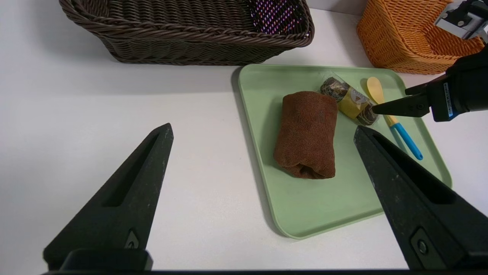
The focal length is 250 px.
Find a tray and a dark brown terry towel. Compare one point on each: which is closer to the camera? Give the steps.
Tray: at (315, 205), depth ≈ 34.6 cm
Dark brown terry towel: at (304, 149), depth ≈ 31.0 cm
Depths: 31.0 < 34.6
Closer: dark brown terry towel
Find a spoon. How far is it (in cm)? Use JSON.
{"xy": [375, 89], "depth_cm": 48.3}
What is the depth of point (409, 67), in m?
0.516
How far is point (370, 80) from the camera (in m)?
0.483
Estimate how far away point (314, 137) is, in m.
0.314
